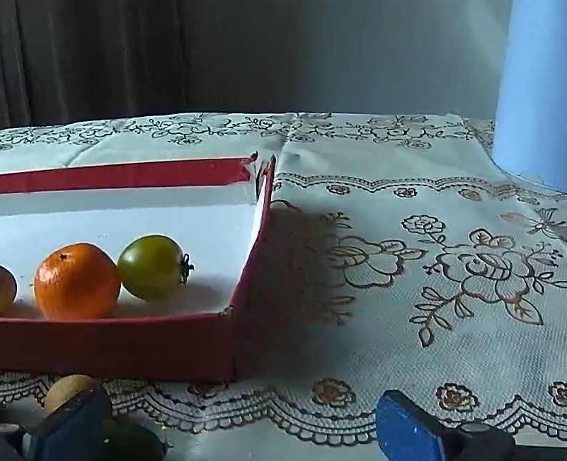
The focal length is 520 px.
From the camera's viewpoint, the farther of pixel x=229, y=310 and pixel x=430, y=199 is pixel x=430, y=199.
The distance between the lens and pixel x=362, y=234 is 34.5 centimeters.
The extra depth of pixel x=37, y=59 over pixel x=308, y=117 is 32.5 centimeters.
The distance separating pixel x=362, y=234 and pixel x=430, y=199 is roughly 8.5 centimeters.
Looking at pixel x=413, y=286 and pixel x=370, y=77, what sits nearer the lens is pixel x=413, y=286.
